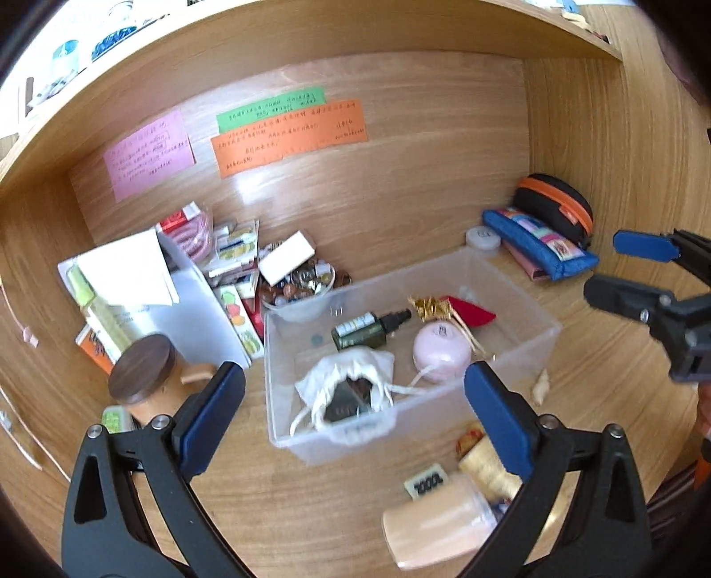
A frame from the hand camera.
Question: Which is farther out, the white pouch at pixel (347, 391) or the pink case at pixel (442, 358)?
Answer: the pink case

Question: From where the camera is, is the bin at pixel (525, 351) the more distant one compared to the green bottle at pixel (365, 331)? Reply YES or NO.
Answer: NO

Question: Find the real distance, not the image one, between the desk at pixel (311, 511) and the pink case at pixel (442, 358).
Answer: ~0.188 m

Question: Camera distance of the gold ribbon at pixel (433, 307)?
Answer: ~0.279 m

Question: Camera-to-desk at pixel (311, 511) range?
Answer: ~0.174 m

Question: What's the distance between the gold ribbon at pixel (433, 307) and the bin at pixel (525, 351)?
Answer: ~0.111 m

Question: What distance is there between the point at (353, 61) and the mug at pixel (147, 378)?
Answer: ~0.430 m

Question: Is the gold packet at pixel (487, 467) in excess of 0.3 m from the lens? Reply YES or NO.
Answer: NO

